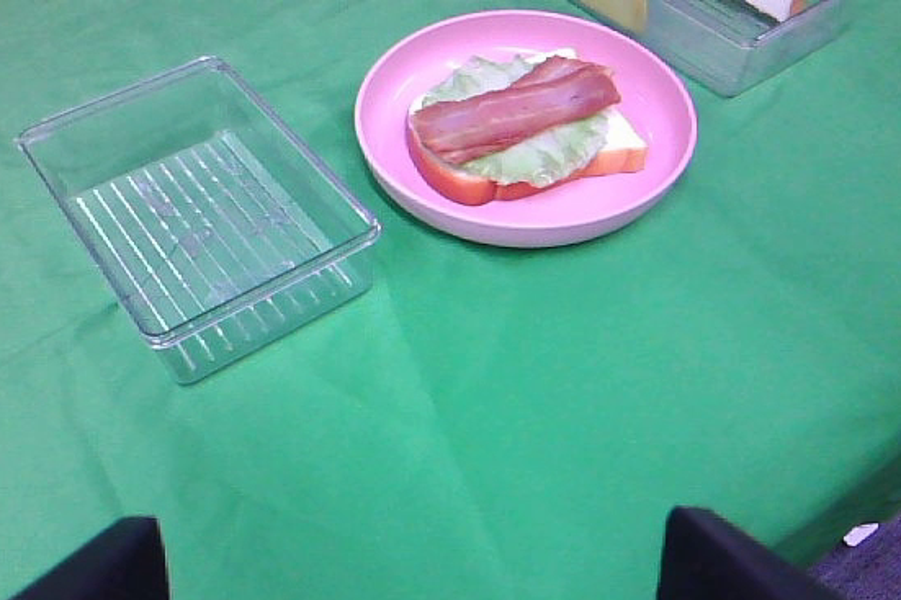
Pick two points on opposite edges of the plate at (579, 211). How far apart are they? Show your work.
True size ~ 20.8 cm
Edge pixels: (355, 128), (695, 128)
Apparent size = 695 - 355 = 340 px
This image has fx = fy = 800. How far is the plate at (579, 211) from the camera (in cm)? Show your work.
Depth = focal length * true size / apparent size = 800 * 20.8 / 340 = 48.9 cm
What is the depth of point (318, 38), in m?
0.606
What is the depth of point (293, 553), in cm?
36.9
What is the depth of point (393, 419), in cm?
41.1
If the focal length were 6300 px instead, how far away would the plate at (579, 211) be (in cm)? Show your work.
Depth = focal length * true size / apparent size = 6300 * 20.8 / 340 = 385.4 cm
